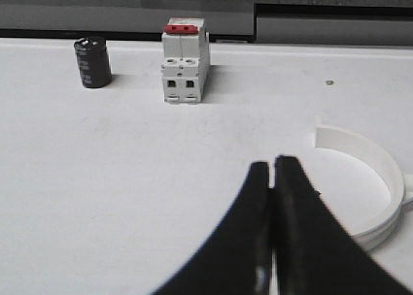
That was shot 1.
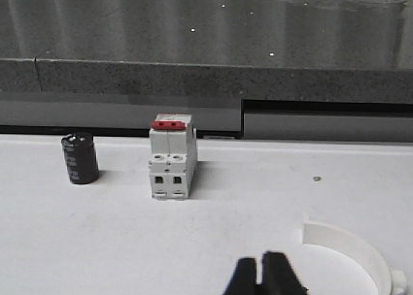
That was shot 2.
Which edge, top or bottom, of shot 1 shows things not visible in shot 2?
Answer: Bottom
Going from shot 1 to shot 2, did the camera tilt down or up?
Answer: Up
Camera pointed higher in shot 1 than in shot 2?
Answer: No
